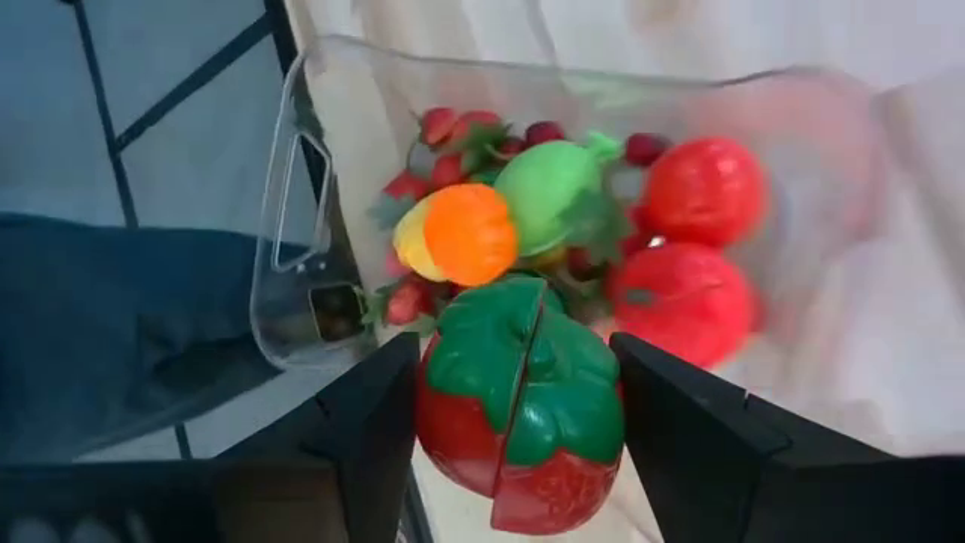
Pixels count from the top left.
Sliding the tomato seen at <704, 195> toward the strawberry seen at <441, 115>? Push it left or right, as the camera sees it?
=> left
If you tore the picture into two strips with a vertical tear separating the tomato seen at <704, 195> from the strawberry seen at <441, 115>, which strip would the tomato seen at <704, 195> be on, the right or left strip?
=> right
